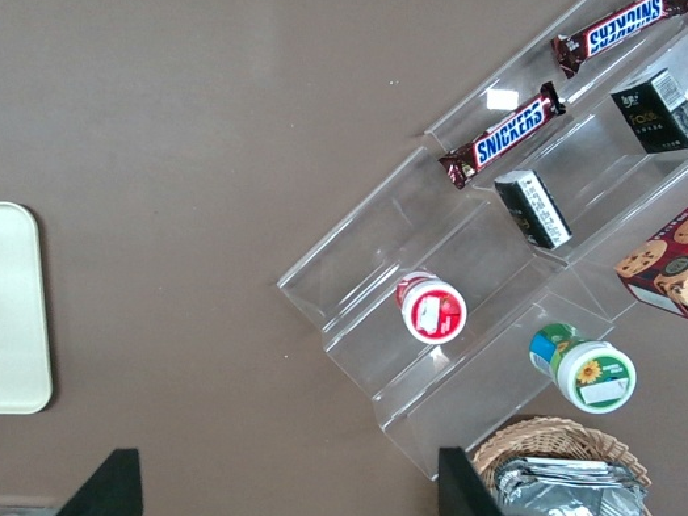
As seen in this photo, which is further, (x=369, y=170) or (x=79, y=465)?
(x=79, y=465)

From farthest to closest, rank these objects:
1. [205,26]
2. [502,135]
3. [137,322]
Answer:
[137,322]
[205,26]
[502,135]

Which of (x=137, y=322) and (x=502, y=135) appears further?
(x=137, y=322)

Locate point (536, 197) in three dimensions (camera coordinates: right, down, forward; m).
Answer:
(0.158, -0.050, 0.438)

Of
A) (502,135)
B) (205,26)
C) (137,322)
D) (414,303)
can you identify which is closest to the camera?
(414,303)

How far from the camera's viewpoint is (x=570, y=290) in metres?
0.562

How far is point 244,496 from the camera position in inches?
25.67

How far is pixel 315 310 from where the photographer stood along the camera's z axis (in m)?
0.616

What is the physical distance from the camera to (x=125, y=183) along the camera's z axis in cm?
59.8

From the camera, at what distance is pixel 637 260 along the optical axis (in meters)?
0.468

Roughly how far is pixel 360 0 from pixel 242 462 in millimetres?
560

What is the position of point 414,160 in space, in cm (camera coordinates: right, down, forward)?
(7.9, -11.0, 59.7)

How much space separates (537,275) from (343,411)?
0.284m

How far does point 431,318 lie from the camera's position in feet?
1.348

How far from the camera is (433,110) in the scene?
0.593m

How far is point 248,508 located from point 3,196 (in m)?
0.481

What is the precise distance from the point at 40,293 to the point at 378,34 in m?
0.494

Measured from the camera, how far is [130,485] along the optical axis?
0.128 m

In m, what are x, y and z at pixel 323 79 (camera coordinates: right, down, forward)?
(-0.023, -0.198, 0.585)

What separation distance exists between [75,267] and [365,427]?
1.316 feet

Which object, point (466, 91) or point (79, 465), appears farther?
point (79, 465)

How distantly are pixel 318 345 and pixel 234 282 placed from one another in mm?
126

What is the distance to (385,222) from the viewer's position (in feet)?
1.990
